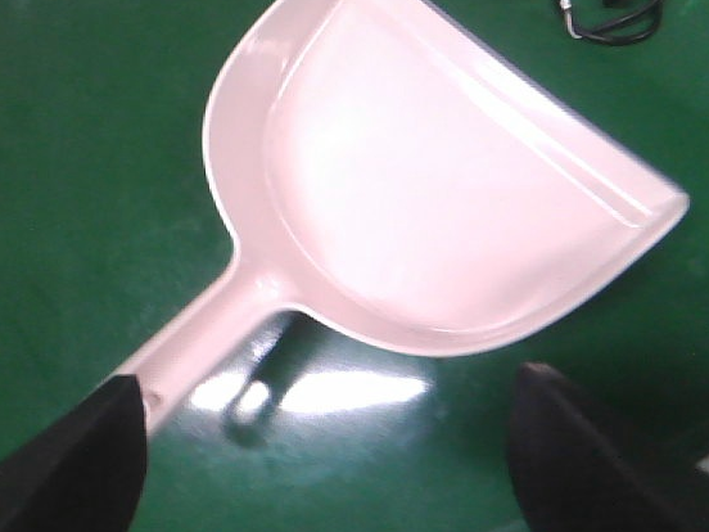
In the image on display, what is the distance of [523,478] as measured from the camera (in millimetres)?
117

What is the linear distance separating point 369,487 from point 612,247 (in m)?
0.17

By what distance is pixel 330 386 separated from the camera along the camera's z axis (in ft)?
1.13

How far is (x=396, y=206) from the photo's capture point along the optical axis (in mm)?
346

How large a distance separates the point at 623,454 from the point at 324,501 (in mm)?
276

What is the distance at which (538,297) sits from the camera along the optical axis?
0.32 metres

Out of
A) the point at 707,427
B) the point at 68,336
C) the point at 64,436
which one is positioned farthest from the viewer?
the point at 68,336

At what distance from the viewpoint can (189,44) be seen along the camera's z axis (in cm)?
39.5

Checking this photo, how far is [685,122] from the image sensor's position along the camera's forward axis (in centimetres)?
32.0

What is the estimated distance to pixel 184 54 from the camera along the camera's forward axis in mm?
394

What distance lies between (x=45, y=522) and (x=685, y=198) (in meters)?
0.31

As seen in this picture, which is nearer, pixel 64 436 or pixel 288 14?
pixel 64 436

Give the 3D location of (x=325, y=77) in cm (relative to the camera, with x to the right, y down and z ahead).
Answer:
(-1.7, -10.9, 36.4)

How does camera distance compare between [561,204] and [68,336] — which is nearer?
[561,204]

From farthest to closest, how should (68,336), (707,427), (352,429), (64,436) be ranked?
1. (68,336)
2. (352,429)
3. (707,427)
4. (64,436)

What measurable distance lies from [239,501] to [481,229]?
7.78 inches

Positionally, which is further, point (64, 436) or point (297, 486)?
point (297, 486)

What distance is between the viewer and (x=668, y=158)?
1.050 ft

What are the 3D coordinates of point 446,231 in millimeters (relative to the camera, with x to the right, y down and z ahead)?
(48, -18, 339)

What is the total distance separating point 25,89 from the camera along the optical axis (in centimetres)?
42.0

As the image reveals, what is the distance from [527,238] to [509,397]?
0.266ft

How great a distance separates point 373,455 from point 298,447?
0.04m

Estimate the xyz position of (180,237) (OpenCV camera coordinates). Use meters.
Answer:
(-0.105, -0.017, 0.379)
